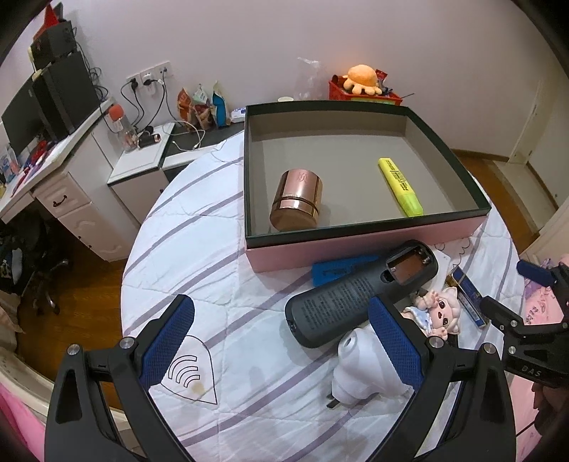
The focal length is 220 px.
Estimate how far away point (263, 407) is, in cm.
13.8
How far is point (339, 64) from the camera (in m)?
0.839
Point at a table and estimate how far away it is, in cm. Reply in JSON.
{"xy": [199, 249], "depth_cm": 22.3}
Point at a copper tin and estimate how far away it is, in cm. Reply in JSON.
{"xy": [297, 199], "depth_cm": 19.7}
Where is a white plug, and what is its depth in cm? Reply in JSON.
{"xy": [363, 370], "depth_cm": 11.4}
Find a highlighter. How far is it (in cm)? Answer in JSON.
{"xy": [400, 187], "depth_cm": 23.8}
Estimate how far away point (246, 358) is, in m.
0.163
